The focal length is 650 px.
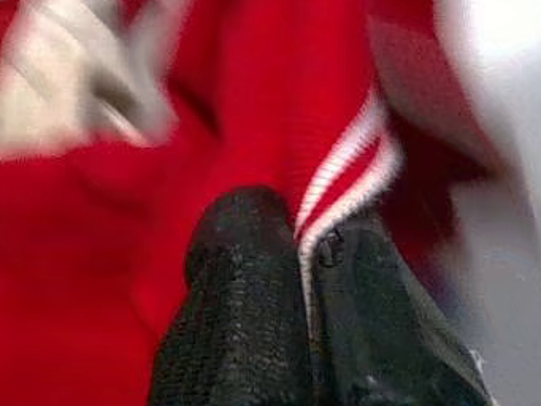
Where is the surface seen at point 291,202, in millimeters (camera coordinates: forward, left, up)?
(83, -3, 0)

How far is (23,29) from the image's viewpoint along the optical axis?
1.251 ft

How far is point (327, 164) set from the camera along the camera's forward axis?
83mm

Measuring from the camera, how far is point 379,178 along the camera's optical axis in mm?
80

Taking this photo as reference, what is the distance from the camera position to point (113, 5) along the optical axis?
41.2 centimetres

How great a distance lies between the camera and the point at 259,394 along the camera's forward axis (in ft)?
0.188

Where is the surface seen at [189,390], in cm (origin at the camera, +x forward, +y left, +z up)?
(5.9, 0.7, -1.7)

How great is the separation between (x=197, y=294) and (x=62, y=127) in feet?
0.896

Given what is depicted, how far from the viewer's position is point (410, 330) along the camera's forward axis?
0.209ft

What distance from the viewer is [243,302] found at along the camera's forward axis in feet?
0.213

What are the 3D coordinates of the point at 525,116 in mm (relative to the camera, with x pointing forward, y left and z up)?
(250, -98, 33)

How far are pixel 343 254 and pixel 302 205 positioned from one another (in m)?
0.012

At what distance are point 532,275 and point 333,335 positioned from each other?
0.590 feet

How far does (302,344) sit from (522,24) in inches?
9.67

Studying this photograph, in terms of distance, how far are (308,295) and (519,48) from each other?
0.229 m

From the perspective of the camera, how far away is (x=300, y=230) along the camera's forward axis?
0.259 ft

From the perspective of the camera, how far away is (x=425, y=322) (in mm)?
65
